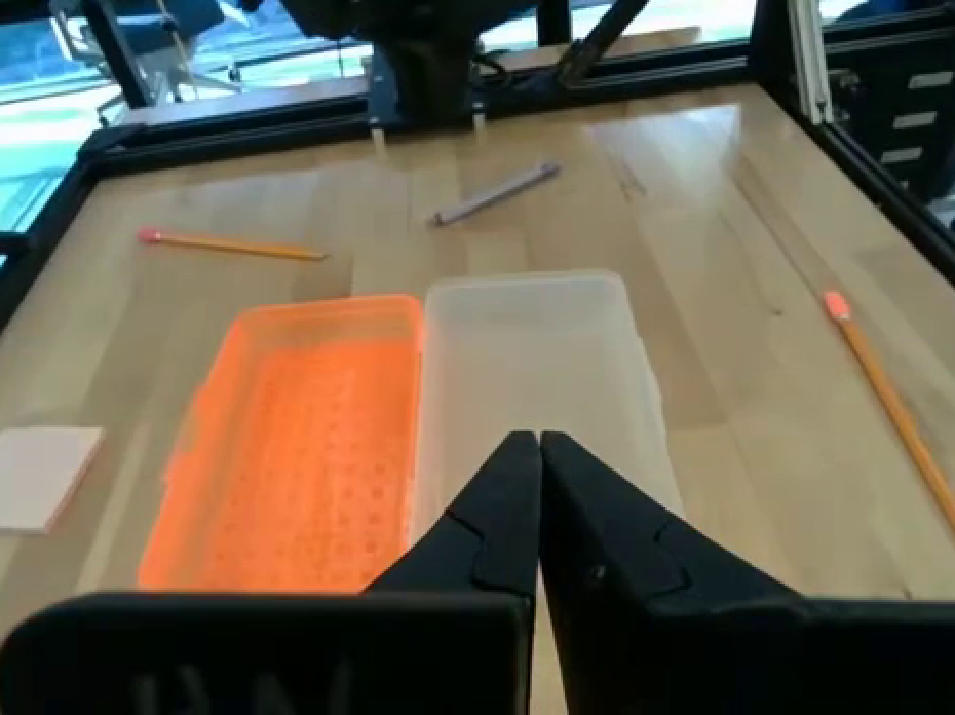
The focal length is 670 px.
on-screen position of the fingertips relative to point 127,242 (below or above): below
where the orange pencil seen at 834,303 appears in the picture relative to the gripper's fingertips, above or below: above
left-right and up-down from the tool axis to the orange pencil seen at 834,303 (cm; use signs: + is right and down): (+23.1, +6.7)
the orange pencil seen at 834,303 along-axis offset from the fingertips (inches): 13.3
